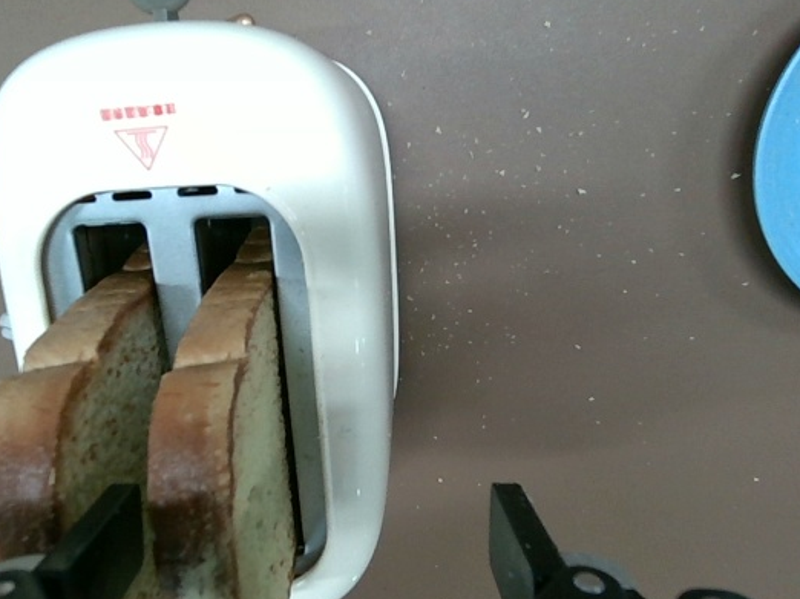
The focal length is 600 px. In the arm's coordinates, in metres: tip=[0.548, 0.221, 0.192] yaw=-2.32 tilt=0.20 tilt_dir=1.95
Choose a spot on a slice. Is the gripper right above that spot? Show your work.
Slice: at (218, 460)
Going straight down, the gripper lands at: (334, 425)
Gap right in the image: about -0.018 m
Gap up in the image: about 0.028 m (measured in the arm's xy plane; from this camera angle, the point appears below the landing spot)
Image right, in the arm's axes = (cos(yaw), sin(yaw)) = (cos(-2.32), sin(-2.32)) = (-0.681, -0.732)
Image up, in the arm's axes = (-sin(yaw), cos(yaw)) = (0.732, -0.681)
Move = gap right * image right + gap up * image up = -0.018 * (-0.681, -0.732) + 0.028 * (0.732, -0.681) = (0.033, -0.006) m
Goal = tip + move = (0.548, 0.221) + (0.033, -0.006) = (0.581, 0.215) m
Length of the move = sqrt(0.033^2 + (-0.006)^2) = 0.034 m
Lined up (within 0.02 m)? 0.034 >= 0.02, so no
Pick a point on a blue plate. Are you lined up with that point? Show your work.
Blue plate: at (797, 157)
Going straight down, the gripper lands at: (334, 425)
Gap right in the image: about 0.231 m
Gap up in the image: about 0.075 m
Image right, in the arm's axes = (cos(yaw), sin(yaw)) = (cos(-2.32), sin(-2.32)) = (-0.681, -0.732)
Image up, in the arm's axes = (-sin(yaw), cos(yaw)) = (0.732, -0.681)
Move = gap right * image right + gap up * image up = 0.231 * (-0.681, -0.732) + 0.075 * (0.732, -0.681) = (-0.102, -0.220) m
Goal = tip + move = (0.548, 0.221) + (-0.102, -0.220) = (0.446, 0.001) m
Length of the move = sqrt((-0.102)^2 + (-0.220)^2) = 0.242 m
Lined up (within 0.02 m)? 0.242 >= 0.02, so no
